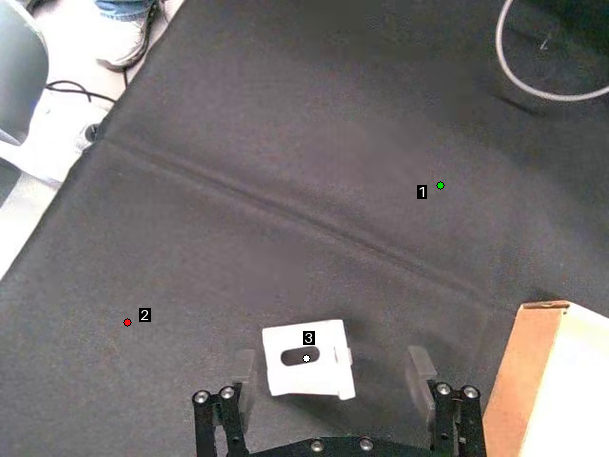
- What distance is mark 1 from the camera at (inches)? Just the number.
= 9.0
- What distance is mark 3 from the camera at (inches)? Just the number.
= 8.1
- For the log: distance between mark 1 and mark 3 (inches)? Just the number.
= 5.1
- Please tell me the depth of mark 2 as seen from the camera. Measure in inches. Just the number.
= 8.1
